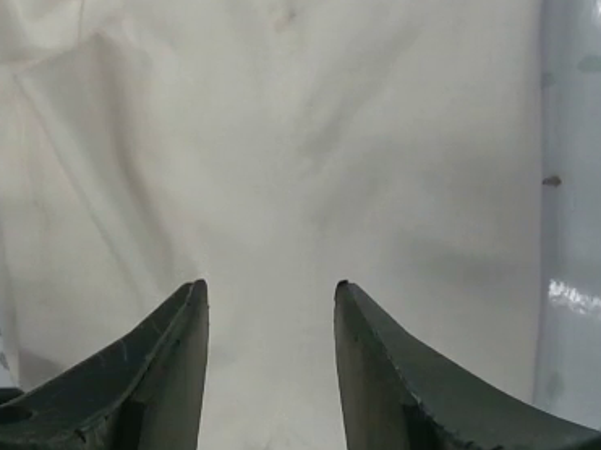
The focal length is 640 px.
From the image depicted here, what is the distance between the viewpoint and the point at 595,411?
0.189 m

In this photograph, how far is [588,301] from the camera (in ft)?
0.598

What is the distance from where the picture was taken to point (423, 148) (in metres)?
0.194

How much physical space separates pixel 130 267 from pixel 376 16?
0.467 feet

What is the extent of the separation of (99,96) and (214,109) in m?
0.046

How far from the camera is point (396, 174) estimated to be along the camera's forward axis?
201 mm

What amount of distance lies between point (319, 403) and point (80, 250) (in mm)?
119

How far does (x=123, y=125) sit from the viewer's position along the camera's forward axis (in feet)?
0.798

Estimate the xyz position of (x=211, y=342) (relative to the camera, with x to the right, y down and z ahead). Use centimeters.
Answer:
(-3.6, 4.7, 25.7)

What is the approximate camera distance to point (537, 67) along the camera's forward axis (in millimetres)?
173

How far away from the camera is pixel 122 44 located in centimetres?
24.0

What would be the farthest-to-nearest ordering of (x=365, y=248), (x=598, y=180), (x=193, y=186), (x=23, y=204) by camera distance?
(x=23, y=204)
(x=193, y=186)
(x=365, y=248)
(x=598, y=180)

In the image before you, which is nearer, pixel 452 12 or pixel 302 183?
pixel 452 12

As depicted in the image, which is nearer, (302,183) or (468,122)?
(468,122)

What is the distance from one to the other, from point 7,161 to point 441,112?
179 mm

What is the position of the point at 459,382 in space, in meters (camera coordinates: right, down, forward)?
(0.022, 0.022, 0.088)

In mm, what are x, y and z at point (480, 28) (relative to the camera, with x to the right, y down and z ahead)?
(50, -54, 177)

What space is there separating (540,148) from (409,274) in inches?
2.22

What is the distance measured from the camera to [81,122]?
229mm

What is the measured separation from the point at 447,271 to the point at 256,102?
8.5 cm

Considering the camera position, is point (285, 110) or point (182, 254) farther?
point (182, 254)

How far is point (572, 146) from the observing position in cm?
17.4

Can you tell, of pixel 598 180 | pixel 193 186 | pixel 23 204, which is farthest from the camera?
pixel 23 204
